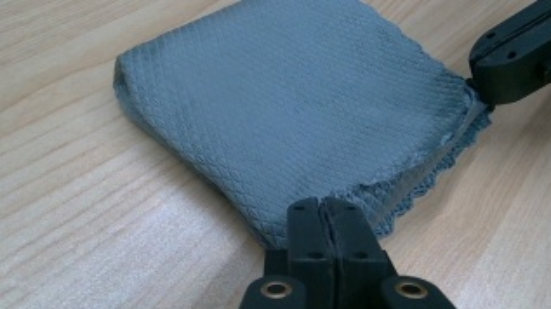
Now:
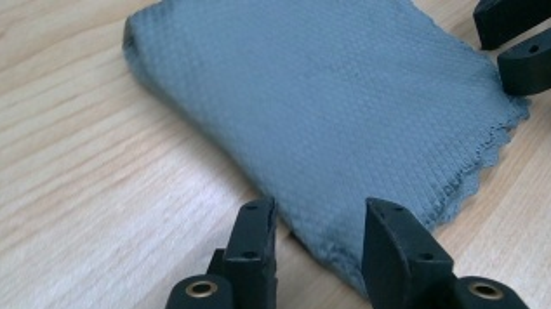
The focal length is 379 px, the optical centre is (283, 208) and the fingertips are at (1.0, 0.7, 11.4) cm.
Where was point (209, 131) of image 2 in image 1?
[202, 169]
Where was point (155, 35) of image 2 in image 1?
[146, 74]
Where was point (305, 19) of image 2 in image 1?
[294, 53]
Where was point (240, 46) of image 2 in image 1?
[231, 82]
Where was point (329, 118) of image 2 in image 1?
[318, 153]
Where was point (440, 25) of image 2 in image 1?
[430, 51]
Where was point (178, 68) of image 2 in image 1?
[169, 107]
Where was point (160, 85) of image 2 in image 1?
[151, 124]
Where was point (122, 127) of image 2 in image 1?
[116, 175]
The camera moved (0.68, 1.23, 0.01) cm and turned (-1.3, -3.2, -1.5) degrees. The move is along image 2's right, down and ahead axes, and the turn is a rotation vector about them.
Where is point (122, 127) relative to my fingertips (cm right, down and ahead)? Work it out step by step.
Match in image 1: (116, 175)
Lens distortion: small
Without the rotation = (116, 175) rotated by (1.3, 3.2, 1.5) degrees = (141, 163)
Disparity in y = 163 - 127 = 36 px
Pixels from centre = 163 - 208 = -45 px
Depth = (focal length · move down - pixels from centre · move ahead) / disparity = (379 · 1.23 - (-45) · 0.01) / 36 = (466.17 - (-0.45)) / 36 = 466.62 / 36 = 13.0 cm
Right of the camera = (x - centre x) · depth / focal length = (122 - 283) · 13.0 / 379 = -5.5 cm
Down from the camera = (y - centre y) · depth / focal length = (127 - 208) · 13.0 / 379 = -2.8 cm
From the fingertips = (right, down, depth) - fingertips = (-5.5, -2.8, 13.0) - (1.0, 0.7, 11.4) = (-6.5, -3.5, 1.6) cm
Would the fingertips close on that exact spot? no
